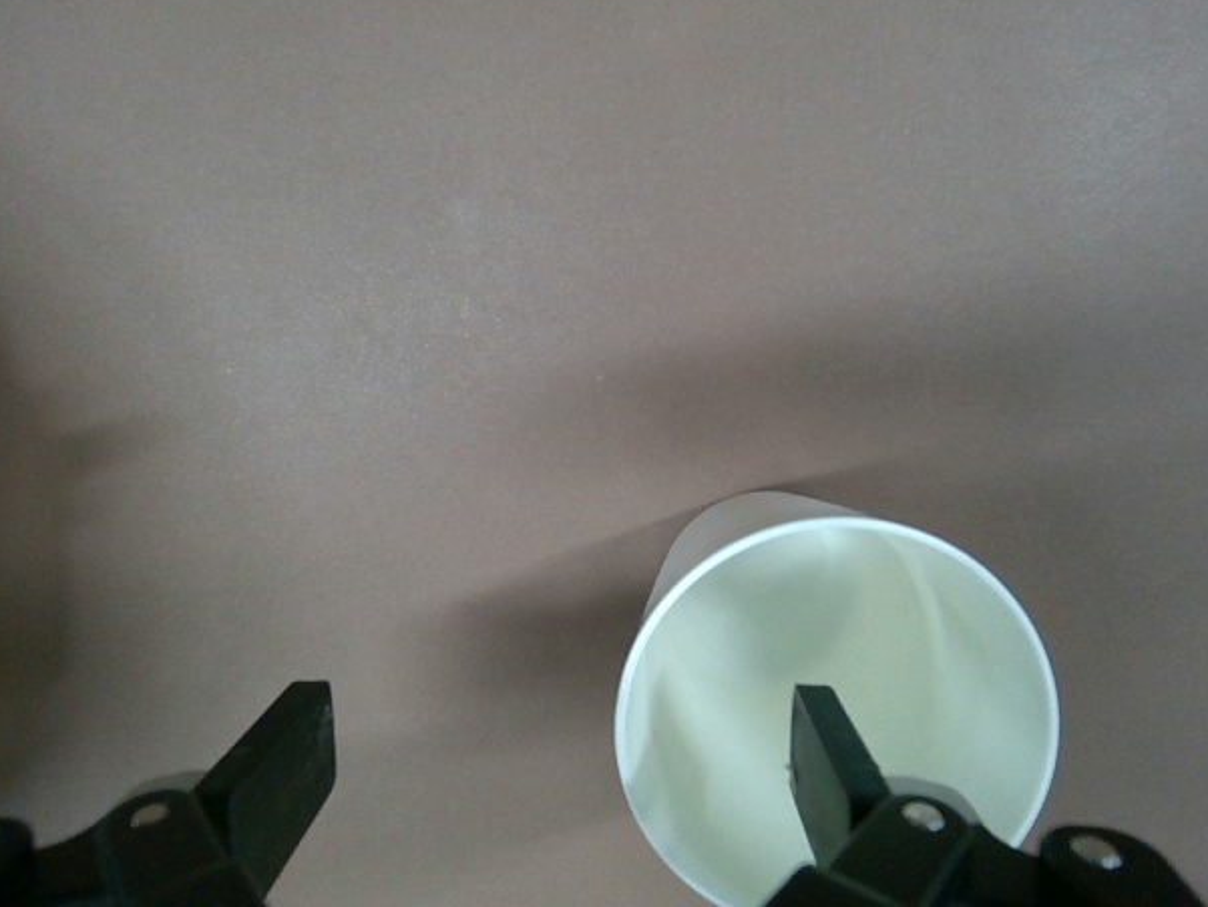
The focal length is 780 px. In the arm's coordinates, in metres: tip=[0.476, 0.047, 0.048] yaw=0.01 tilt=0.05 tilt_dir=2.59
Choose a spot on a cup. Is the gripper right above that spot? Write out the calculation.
Cup: at (780, 590)
Where the gripper would land: (583, 640)
Error right in the picture ≈ 0.055 m
Error up in the picture ≈ 0.014 m
Picture right, in the arm's axes = (cos(yaw), sin(yaw)) = (cos(0.01), sin(0.01)) = (1.000, 0.010)
Picture up, in the arm's axes = (-sin(yaw), cos(yaw)) = (-0.010, 1.000)
Move = error right * picture right + error up * picture up = 0.055 * (1.000, 0.010) + 0.014 * (-0.010, 1.000) = (0.055, 0.015) m
New position = tip + move = (0.476, 0.047) + (0.055, 0.015) = (0.531, 0.062) m
Length of the move = sqrt(0.055^2 + 0.015^2) = 0.057 m
Lined up (within 0.02 m)? 0.057 >= 0.02, so no
